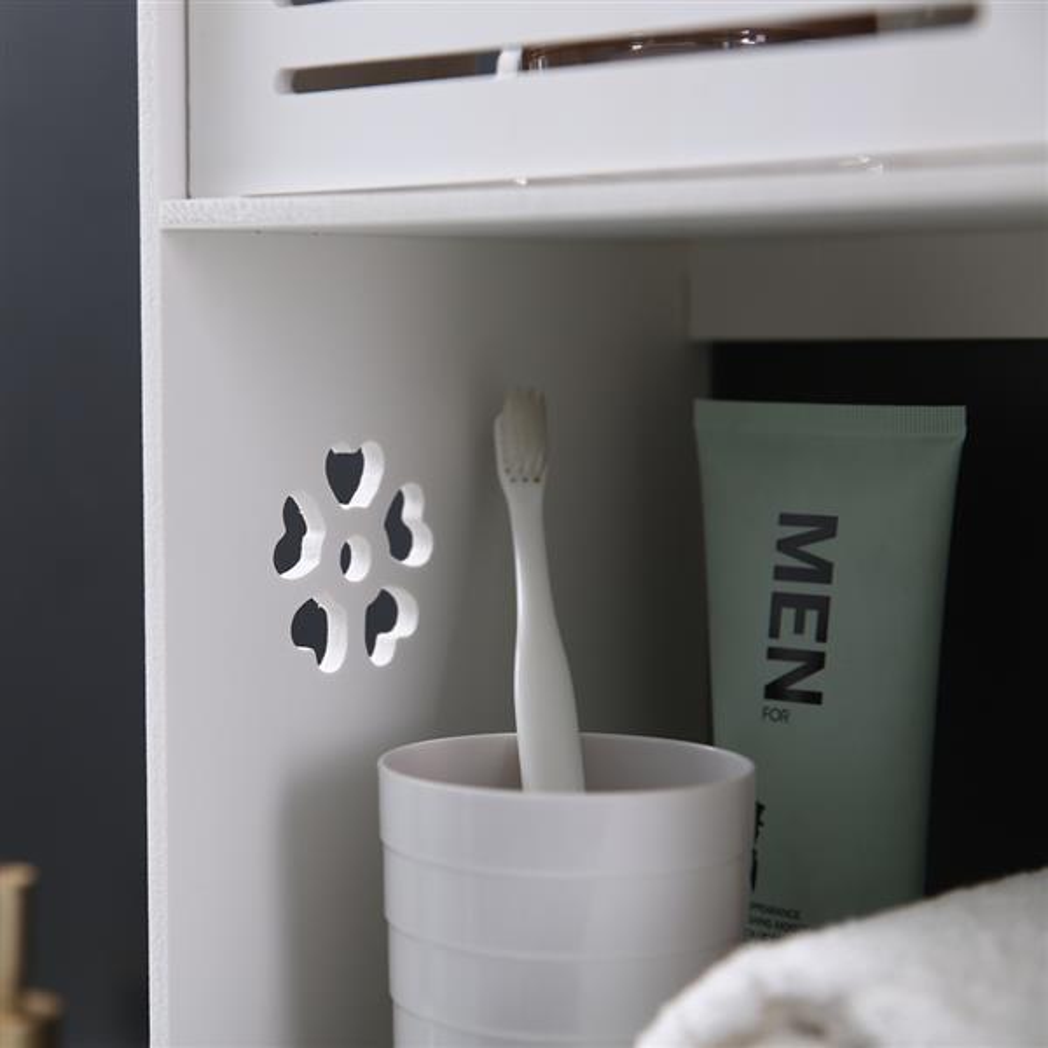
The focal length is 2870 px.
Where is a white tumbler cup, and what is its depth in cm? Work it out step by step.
Pixel: (558, 888)
Edge pixels: (390, 937), (750, 832)
Span in pixels = √((750 - 390)² + (937 - 832)²) = 375 px
Actual span ≈ 7.7 cm
Distance = focal length × actual span / span in pixels = 2870 × 7.7 / 375 = 58.9 cm
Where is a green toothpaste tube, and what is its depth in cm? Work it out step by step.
Pixel: (827, 641)
Edge pixels: (821, 406), (832, 919)
Span in pixels = √((832 - 821)² + (919 - 406)²) = 513 px
Actual span ≈ 12.2 cm
Distance = focal length × actual span / span in pixels = 2870 × 12.2 / 513 = 68.3 cm
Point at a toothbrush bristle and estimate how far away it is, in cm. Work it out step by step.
Pixel: (523, 437)
Edge pixels: (519, 482), (523, 390)
Span in pixels = √((523 - 519)² + (482 - 390)²) = 92 px
Actual span ≈ 2.1 cm
Distance = focal length × actual span / span in pixels = 2870 × 2.1 / 92 = 65.5 cm
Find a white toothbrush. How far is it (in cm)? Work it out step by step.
Pixel: (537, 606)
Edge pixels: (516, 390), (554, 788)
Span in pixels = √((554 - 516)² + (788 - 390)²) = 400 px
Actual span ≈ 8.9 cm
Distance = focal length × actual span / span in pixels = 2870 × 8.9 / 400 = 63.9 cm
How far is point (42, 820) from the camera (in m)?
0.769
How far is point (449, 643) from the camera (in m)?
0.676
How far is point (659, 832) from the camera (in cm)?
58.1
